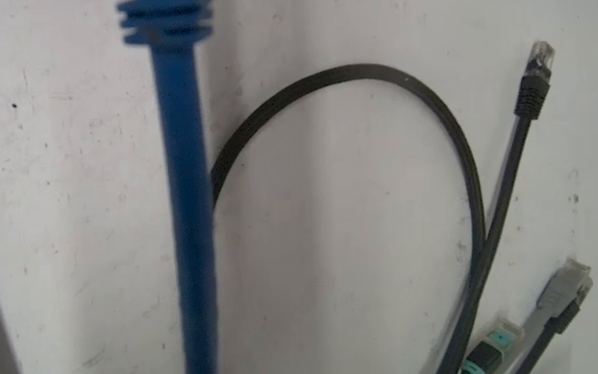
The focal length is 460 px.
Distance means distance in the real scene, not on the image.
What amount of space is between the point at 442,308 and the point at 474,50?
134mm

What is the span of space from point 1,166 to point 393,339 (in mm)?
207

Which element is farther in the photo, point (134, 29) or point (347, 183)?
point (347, 183)

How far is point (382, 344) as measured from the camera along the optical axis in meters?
0.257

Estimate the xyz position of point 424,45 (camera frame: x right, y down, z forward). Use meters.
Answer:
(0.060, -0.067, 0.244)

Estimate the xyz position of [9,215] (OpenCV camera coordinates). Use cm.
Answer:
(-9.2, 0.9, 13.2)

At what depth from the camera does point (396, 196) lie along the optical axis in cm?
24.7

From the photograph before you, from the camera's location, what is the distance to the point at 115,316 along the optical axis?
0.526 feet

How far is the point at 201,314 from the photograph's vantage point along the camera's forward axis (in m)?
0.073

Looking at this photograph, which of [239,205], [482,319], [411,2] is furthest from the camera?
[482,319]

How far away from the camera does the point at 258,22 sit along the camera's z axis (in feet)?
0.591

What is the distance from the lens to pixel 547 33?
1.033 feet

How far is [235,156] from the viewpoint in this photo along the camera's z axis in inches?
7.03

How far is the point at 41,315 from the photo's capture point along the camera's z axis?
14.3cm

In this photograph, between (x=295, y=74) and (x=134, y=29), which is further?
(x=295, y=74)

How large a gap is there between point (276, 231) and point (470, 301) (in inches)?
5.29

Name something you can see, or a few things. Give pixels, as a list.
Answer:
- blue cable (190,203)

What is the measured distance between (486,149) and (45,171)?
241 mm
